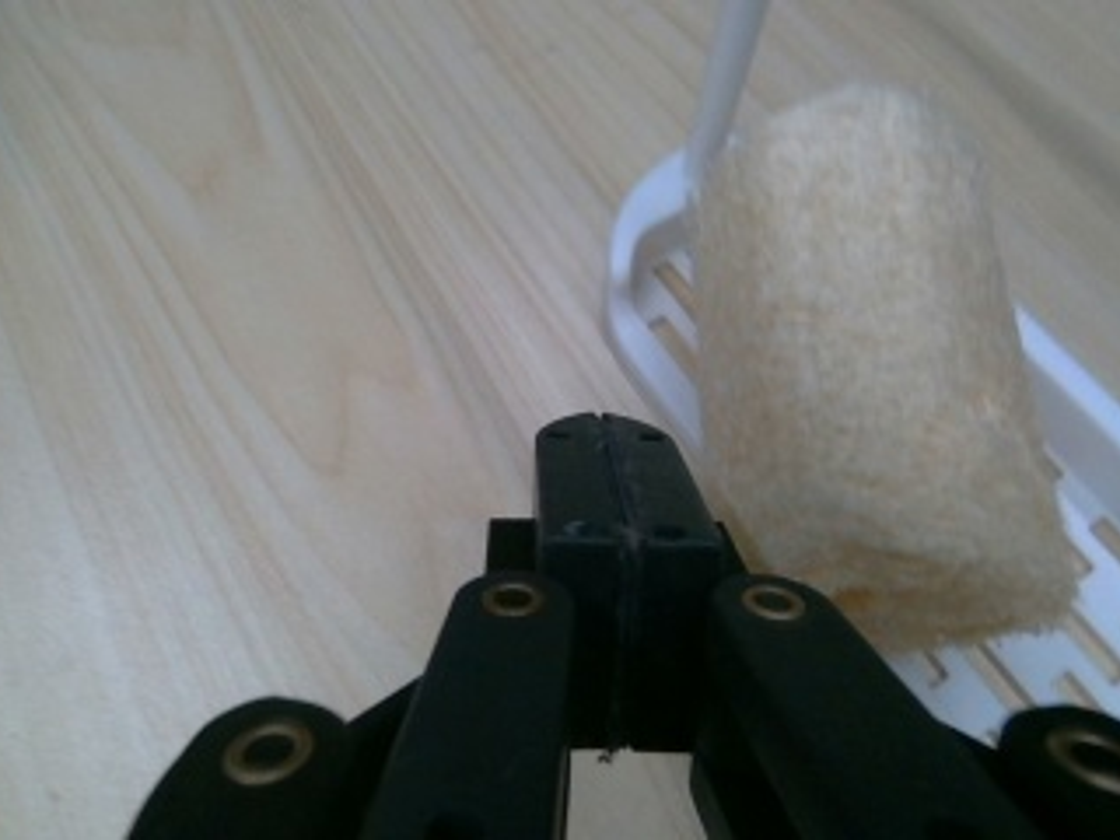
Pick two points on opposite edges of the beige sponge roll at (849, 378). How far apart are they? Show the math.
Real span ≈ 4.6 cm
Edges: (704, 415), (1017, 337)
Apparent span = √((1017 − 704)² + (415 − 337)²) = 323 px
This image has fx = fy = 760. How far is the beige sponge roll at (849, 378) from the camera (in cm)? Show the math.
Distance = focal length × real span / apparent span = 760 × 4.6 / 323 = 10.8 cm
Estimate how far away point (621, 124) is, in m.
0.188
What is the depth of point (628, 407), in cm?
15.7
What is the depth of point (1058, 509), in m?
0.102
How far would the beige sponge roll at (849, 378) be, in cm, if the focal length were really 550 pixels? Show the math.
Distance = focal length × real span / apparent span = 550 × 4.6 / 323 = 7.8 cm
